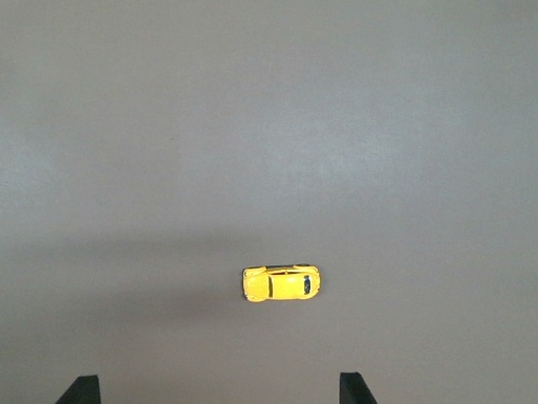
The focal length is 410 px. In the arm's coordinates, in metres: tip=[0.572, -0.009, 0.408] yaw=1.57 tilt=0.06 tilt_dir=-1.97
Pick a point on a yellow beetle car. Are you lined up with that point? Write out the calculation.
Yellow beetle car: pixel (280, 281)
Where the gripper would land: (255, 246)
Gap right in the picture ≈ 0.034 m
Gap up in the picture ≈ -0.045 m
Picture right, in the arm's axes = (cos(yaw), sin(yaw)) = (cos(1.57), sin(1.57)) = (0.001, 1.000)
Picture up, in the arm's axes = (-sin(yaw), cos(yaw)) = (-1.000, 0.001)
Move = gap right * picture right + gap up * picture up = 0.034 * (0.001, 1.000) + (-0.045) * (-1.000, 0.001) = (0.045, 0.034) m
Goal = tip + move = (0.572, -0.009) + (0.045, 0.034) = (0.617, 0.025) m
Length of the move = sqrt(0.045^2 + 0.034^2) = 0.056 m
Lined up (within 0.02 m)? 0.056 >= 0.02, so no
